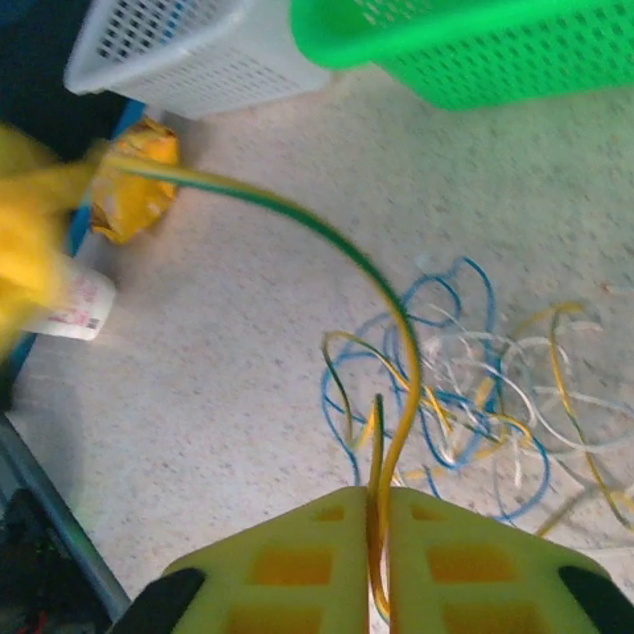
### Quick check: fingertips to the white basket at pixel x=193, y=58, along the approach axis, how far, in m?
0.326

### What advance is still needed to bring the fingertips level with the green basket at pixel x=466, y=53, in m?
0.200

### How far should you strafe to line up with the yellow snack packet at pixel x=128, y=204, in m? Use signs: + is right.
-0.217

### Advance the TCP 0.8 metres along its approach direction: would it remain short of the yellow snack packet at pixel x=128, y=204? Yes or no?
No.

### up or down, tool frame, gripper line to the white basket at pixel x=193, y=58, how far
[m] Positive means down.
-0.079

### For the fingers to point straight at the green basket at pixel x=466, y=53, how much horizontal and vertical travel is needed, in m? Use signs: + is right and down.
(0.042, -0.079)

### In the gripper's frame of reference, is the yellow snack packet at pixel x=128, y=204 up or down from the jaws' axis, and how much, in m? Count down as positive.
0.035

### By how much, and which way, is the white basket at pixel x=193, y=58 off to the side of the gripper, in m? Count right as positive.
-0.124

